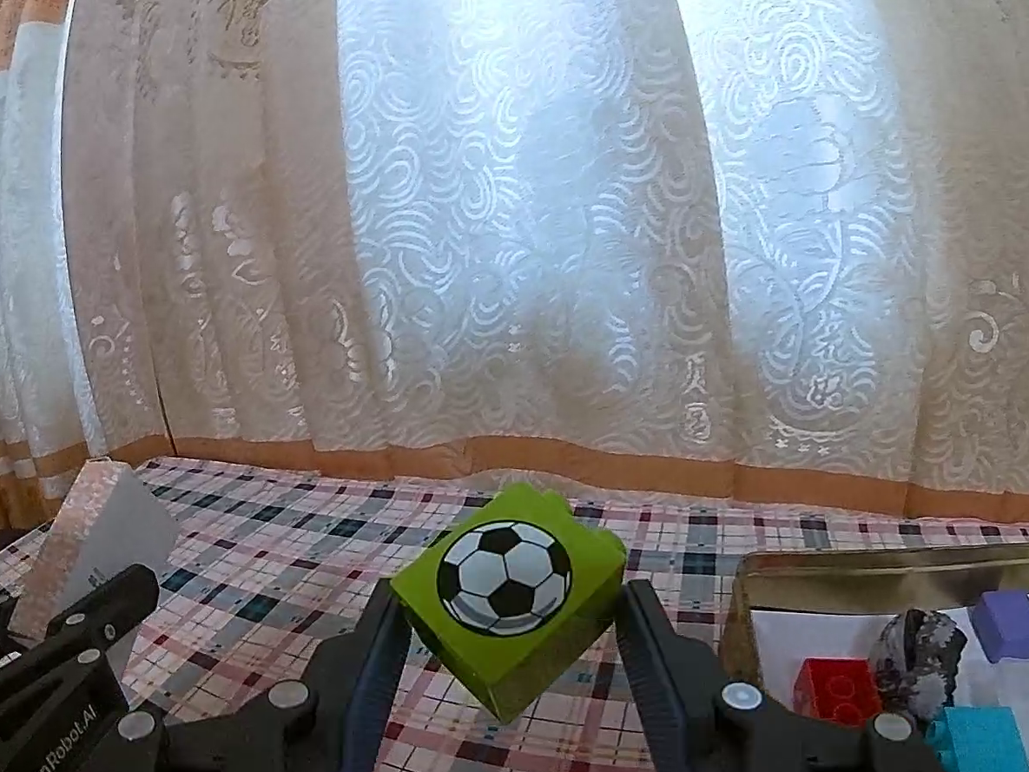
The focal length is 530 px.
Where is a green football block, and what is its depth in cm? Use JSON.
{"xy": [516, 590], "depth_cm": 10.1}
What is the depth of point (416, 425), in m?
0.431
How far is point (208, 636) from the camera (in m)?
0.268
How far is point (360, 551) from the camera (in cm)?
35.7
